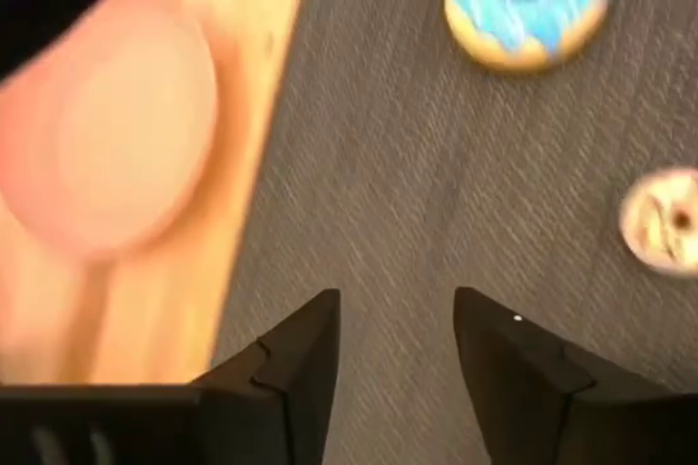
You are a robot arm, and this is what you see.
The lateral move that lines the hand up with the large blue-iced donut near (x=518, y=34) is 68 millimetres right.
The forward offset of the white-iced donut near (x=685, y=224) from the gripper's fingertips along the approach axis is 91 millimetres.
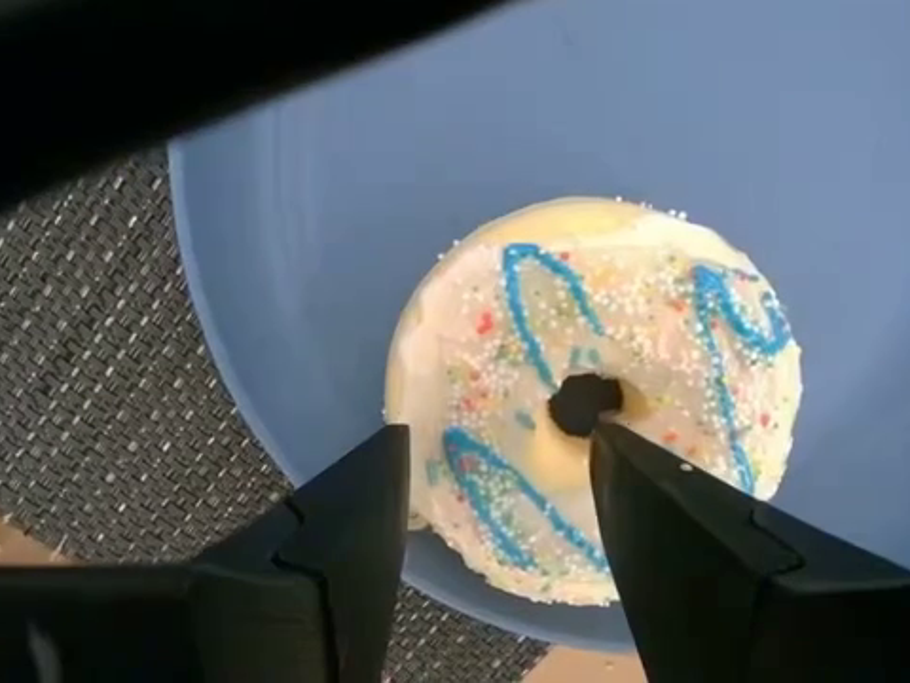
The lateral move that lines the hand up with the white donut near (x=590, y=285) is 14 millimetres right.
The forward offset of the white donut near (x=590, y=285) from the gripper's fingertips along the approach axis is 6 millimetres.
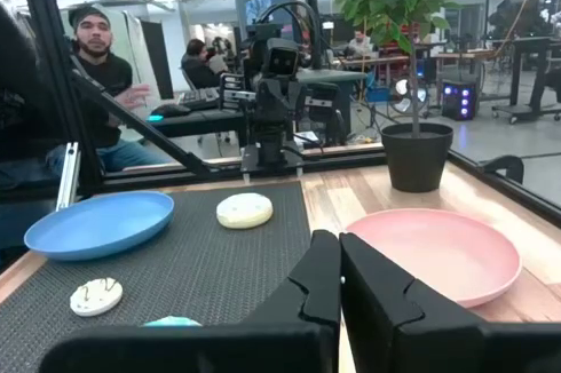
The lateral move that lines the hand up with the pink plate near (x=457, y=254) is 168 millimetres right.
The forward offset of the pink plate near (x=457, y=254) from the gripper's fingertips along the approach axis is 276 millimetres.
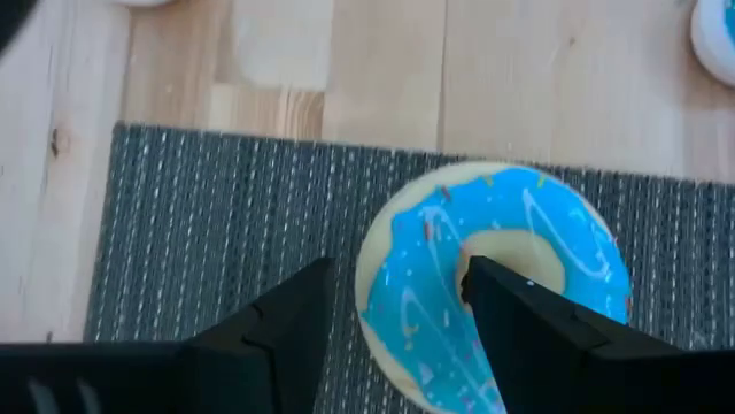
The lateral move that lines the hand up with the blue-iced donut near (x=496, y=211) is 27 millimetres right.
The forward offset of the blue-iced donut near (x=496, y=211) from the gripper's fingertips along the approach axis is 5 millimetres.
